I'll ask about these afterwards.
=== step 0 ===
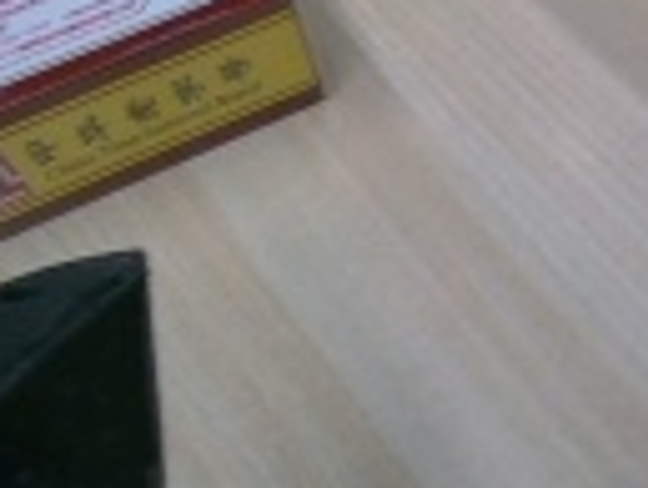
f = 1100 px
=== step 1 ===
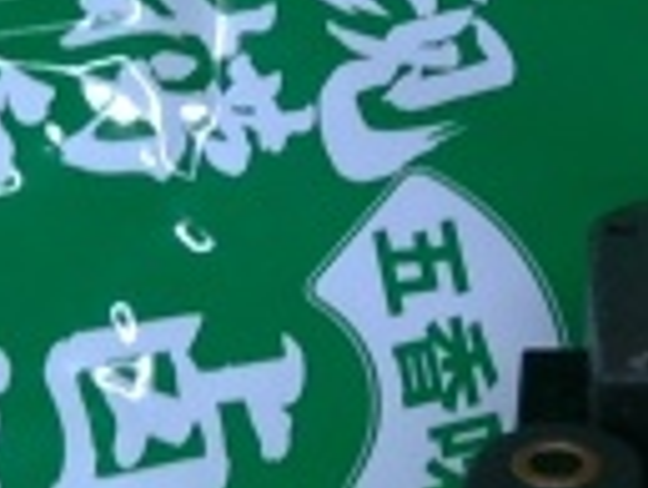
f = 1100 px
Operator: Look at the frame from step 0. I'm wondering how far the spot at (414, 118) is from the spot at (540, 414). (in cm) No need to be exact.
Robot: 5 cm
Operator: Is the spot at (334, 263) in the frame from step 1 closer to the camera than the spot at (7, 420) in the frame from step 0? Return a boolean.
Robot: false
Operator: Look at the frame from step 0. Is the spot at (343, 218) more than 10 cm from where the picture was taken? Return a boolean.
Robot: true
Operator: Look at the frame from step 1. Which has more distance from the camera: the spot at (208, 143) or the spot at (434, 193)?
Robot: the spot at (208, 143)
